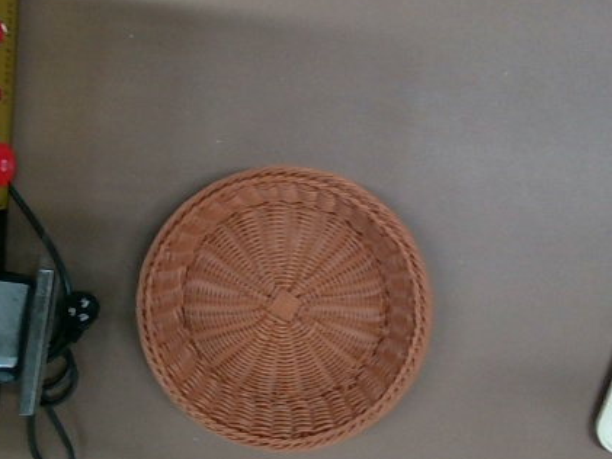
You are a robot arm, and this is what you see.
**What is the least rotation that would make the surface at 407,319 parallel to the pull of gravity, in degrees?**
36

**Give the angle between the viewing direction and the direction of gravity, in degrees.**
6

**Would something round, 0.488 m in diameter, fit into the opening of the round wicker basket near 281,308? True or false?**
False

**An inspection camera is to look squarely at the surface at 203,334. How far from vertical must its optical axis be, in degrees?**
3

